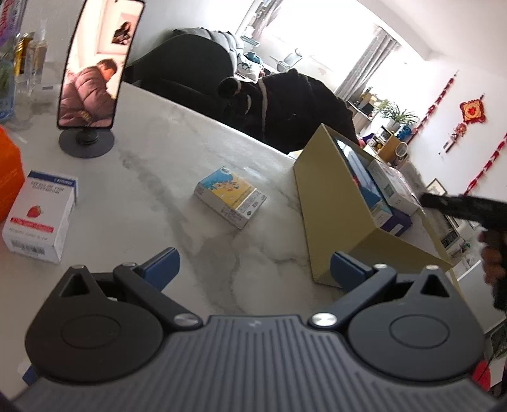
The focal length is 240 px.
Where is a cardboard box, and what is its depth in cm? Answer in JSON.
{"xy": [226, 192], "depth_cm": 30.2}
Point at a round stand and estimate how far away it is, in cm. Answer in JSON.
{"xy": [83, 143], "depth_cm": 25.3}
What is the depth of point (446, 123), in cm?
225.0
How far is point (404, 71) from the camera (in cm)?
333.4
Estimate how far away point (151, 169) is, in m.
0.295
